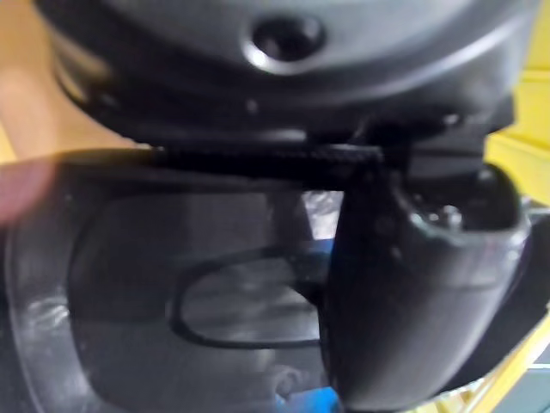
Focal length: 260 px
Operator: which of the point at (6, 192) and the point at (447, 273) does the camera see from farther away
Robot: the point at (6, 192)
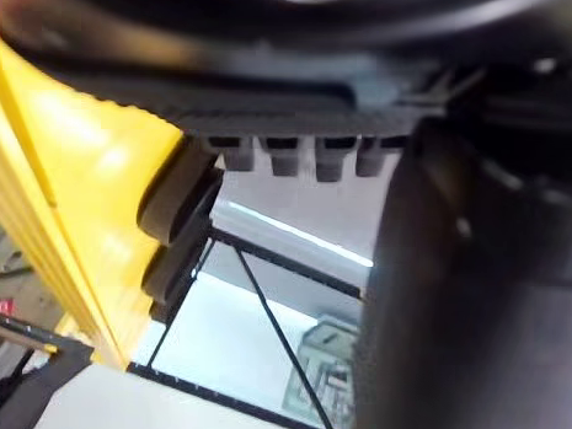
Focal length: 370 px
Operator: which of the point at (230, 145) and the point at (271, 103) does the camera see from farther away
Robot: the point at (230, 145)
